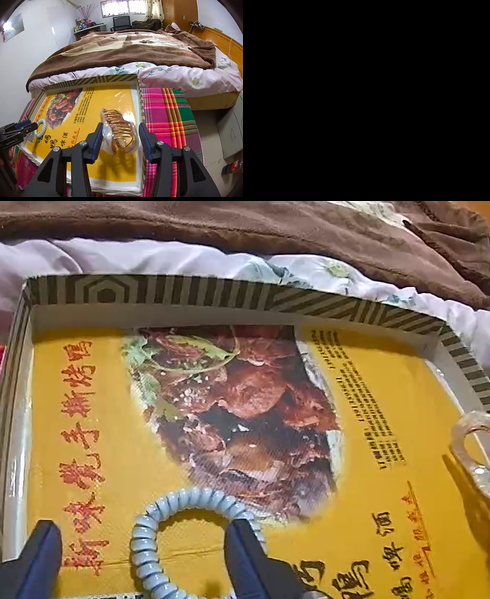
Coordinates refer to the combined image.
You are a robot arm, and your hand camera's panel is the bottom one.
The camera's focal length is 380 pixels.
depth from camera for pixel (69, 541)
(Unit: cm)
about 13 cm
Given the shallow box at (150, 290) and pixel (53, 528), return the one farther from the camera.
the shallow box at (150, 290)
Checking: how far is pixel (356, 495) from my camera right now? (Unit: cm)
about 18 cm
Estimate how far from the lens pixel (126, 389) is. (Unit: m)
about 0.18 m
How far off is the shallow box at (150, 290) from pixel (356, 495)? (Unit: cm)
about 16 cm
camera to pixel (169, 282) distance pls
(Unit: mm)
about 207 mm
